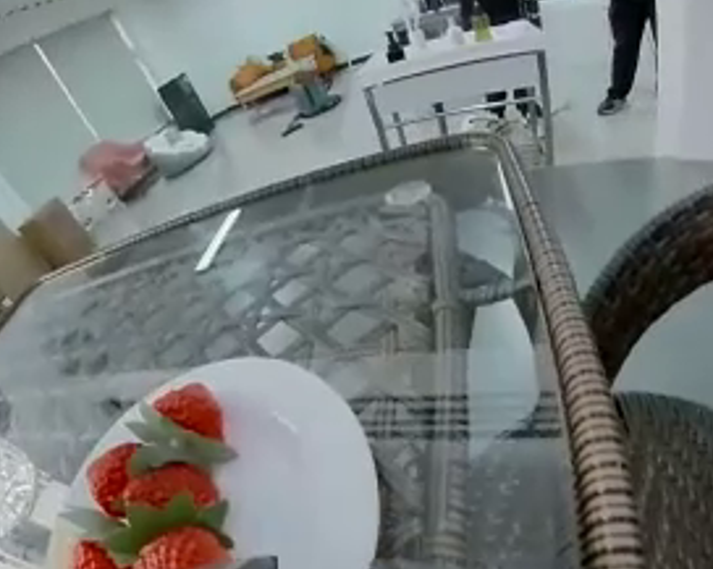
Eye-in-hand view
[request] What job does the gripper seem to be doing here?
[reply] It seems to be handling the strawberries on the plate, either picking them up or putting them down.
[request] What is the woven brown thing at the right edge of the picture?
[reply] A wicker chair
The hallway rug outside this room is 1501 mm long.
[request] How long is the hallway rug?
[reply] The hallway rug is 1501 mm long.
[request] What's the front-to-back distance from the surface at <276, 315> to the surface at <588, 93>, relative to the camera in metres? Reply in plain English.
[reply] Looks like 2.346 meters.
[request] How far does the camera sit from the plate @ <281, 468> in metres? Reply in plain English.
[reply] 0.149 meters or so.
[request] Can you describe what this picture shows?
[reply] A tilted view of a glass-topped wicker table holding a white plate of red strawberries, with a bright room, a white table and a person's legs in the background.
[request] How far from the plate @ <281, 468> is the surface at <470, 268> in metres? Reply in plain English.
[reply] Looks like 0.133 meters.
